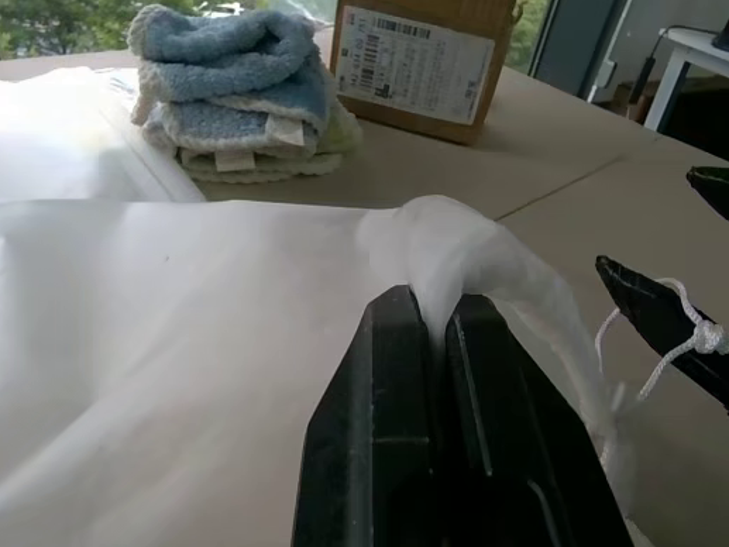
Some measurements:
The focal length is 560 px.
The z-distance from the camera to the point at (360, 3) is 0.434 metres.
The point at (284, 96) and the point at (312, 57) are 0.062 metres apart.
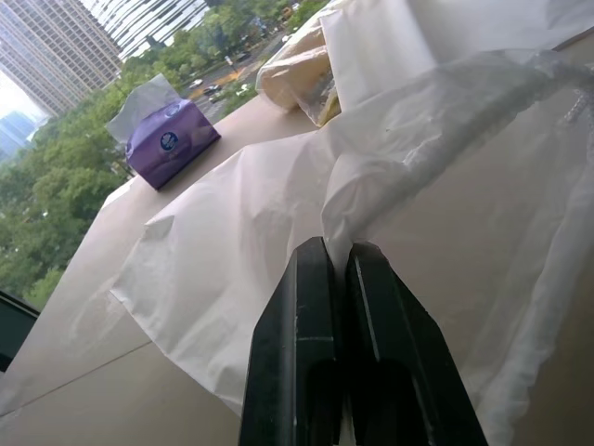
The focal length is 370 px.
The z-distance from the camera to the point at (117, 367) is 0.292 metres.
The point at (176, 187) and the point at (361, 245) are 0.523 metres apart.
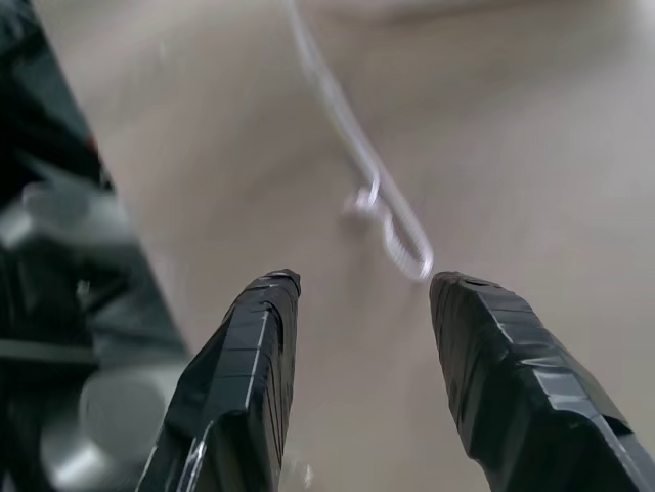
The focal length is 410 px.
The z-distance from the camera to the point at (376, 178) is 0.167 metres.
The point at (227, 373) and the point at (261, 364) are 0.005 metres apart.
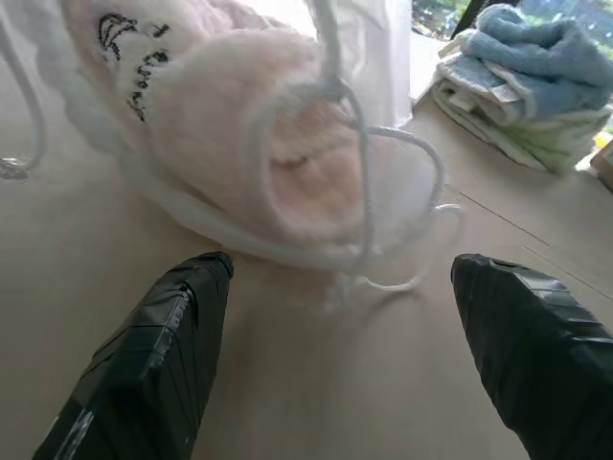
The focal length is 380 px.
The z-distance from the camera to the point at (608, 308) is 0.204 metres.
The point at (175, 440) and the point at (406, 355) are 0.095 metres apart.
